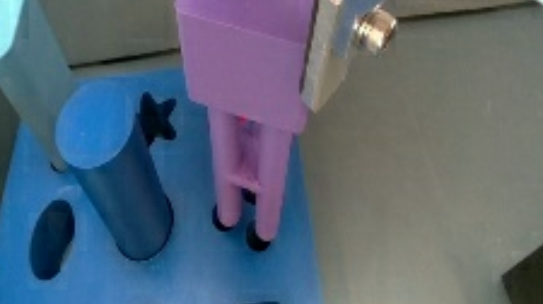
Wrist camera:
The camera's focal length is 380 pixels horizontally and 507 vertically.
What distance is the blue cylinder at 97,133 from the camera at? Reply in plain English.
From the lens, the blue cylinder at 97,133 is about 189 mm away.

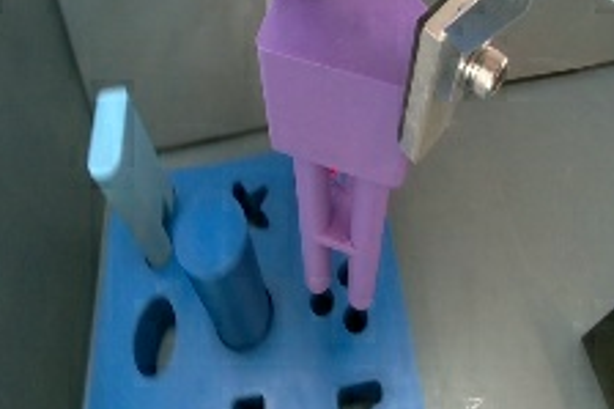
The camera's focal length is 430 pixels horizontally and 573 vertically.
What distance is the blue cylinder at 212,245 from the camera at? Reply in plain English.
From the lens, the blue cylinder at 212,245 is about 235 mm away.

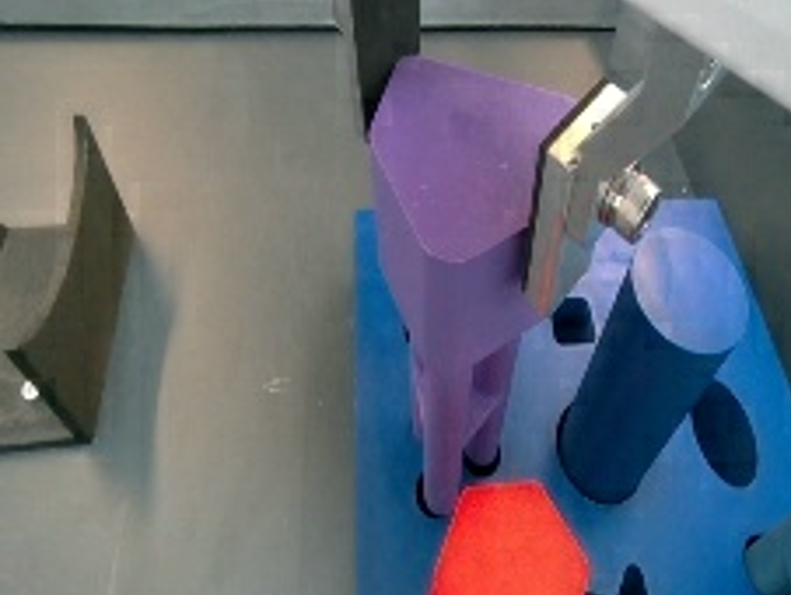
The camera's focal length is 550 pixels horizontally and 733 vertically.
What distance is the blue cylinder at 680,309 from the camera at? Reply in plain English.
From the lens, the blue cylinder at 680,309 is about 181 mm away.

